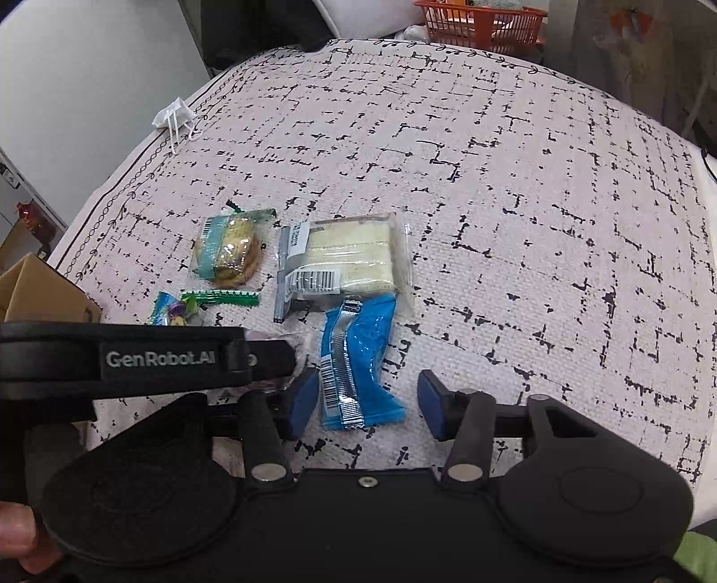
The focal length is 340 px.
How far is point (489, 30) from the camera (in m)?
0.309
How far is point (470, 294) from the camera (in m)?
0.183
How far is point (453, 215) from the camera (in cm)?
21.3
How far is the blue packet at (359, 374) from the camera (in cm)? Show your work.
Actual size ≈ 6.6 cm
Edges: (353, 299), (364, 426)
Apparent size = sqrt((364 - 353)^2 + (426 - 299)^2) = 127 px
Depth = focal length * actual size / apparent size = 340 * 6.6 / 127 = 17.7 cm
